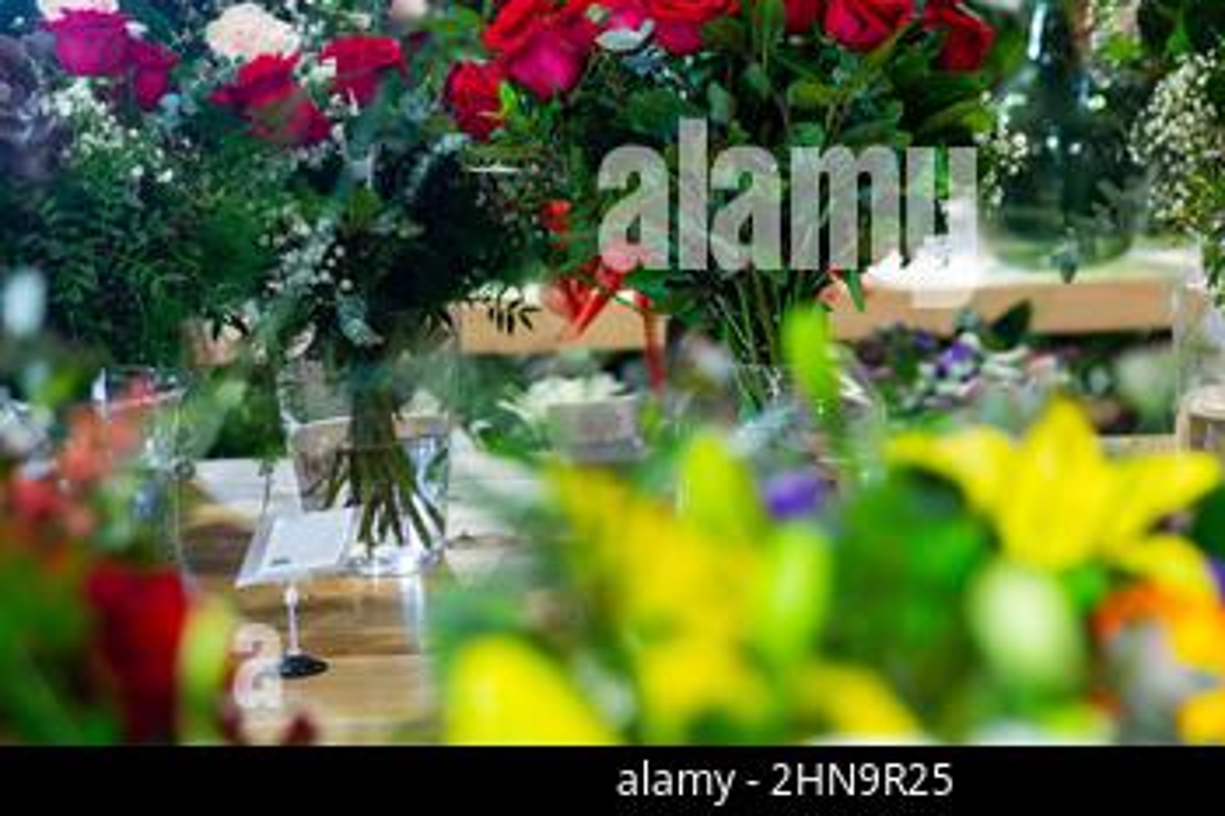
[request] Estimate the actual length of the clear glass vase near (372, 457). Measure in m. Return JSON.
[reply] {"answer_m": 0.19}
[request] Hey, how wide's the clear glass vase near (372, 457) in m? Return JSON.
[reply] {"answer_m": 0.14}
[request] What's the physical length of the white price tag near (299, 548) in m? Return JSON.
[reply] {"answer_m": 0.11}
